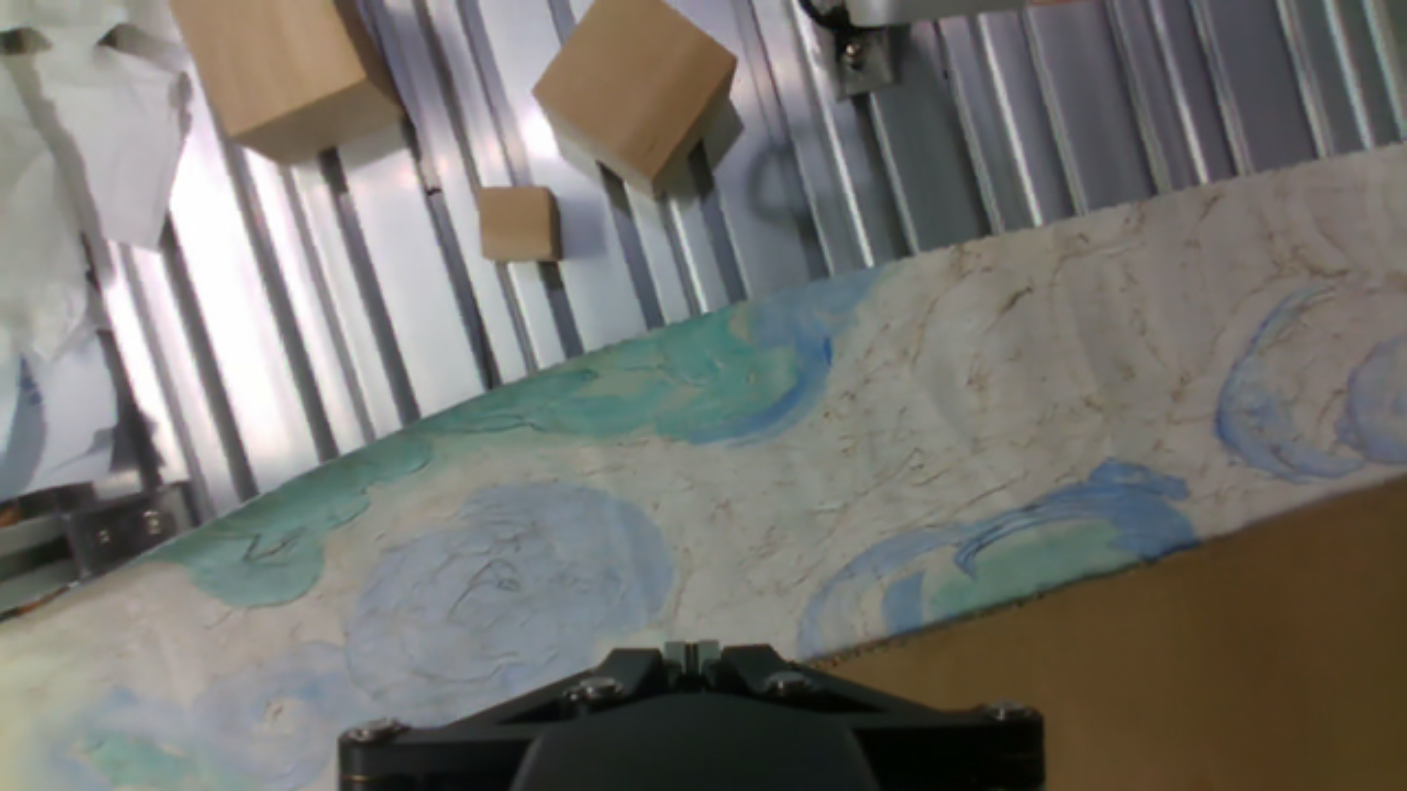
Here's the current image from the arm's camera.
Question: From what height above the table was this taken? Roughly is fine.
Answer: approximately 46 centimeters

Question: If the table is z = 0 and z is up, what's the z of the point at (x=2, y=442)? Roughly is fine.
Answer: approximately 2 centimeters

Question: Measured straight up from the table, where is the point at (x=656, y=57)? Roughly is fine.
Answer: approximately 6 centimeters

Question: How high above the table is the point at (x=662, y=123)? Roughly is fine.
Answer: approximately 6 centimeters

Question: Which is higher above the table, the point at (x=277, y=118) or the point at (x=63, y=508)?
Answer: the point at (x=277, y=118)

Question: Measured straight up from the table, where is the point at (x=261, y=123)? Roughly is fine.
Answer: approximately 6 centimeters

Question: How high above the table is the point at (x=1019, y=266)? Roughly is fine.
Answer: approximately 0 centimeters

